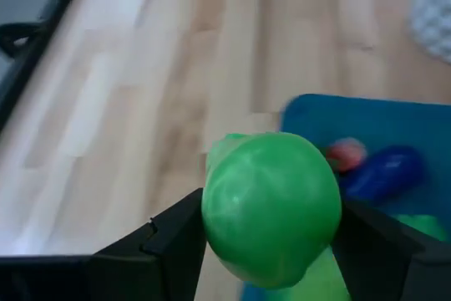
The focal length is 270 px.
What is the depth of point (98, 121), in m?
0.317
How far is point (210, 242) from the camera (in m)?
0.086
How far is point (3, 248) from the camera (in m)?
0.269
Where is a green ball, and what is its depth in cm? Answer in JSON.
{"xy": [271, 201], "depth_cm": 7.7}
